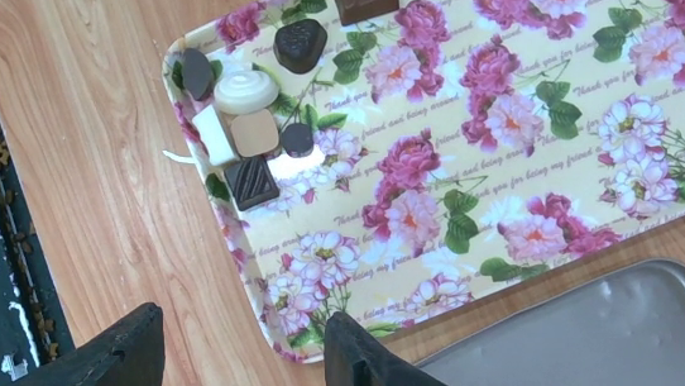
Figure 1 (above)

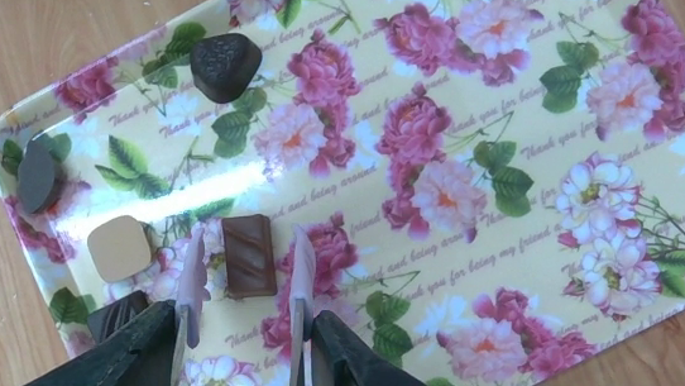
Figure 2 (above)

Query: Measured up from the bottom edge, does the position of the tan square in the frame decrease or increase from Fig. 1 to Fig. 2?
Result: decrease
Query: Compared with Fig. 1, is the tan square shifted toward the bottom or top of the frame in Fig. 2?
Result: bottom
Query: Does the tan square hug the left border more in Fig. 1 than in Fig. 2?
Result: no
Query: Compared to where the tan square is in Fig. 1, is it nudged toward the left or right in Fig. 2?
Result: left
